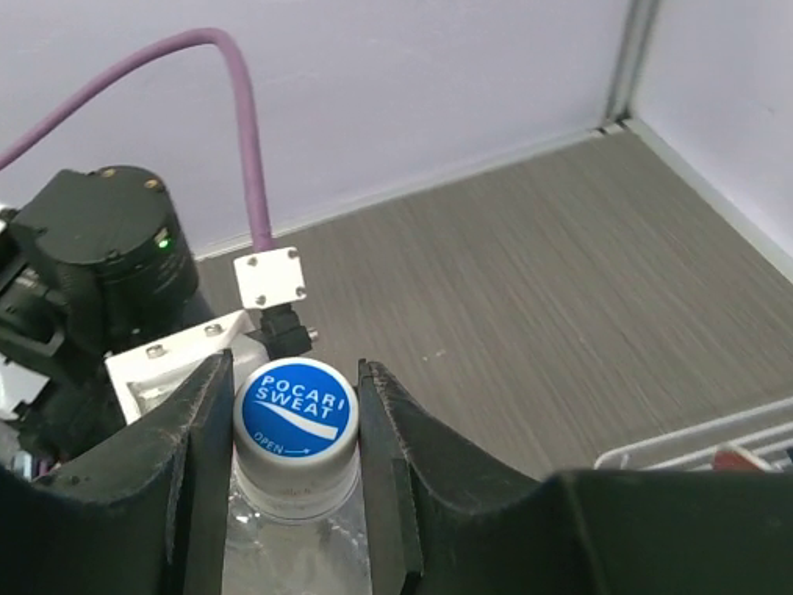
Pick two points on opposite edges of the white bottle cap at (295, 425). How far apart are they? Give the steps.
True size ≈ 3.9 cm
Edge pixels: (295, 359), (295, 520)
Apparent size = 520 − 359 = 161 px
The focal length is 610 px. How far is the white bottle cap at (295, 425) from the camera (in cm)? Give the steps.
Distance = focal length × true size / apparent size = 610 × 3.9 / 161 = 14.8 cm
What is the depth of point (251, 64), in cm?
69.8
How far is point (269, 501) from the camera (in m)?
0.14
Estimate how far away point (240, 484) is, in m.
0.15
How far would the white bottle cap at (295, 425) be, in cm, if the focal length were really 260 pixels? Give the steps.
Distance = focal length × true size / apparent size = 260 × 3.9 / 161 = 6.3 cm
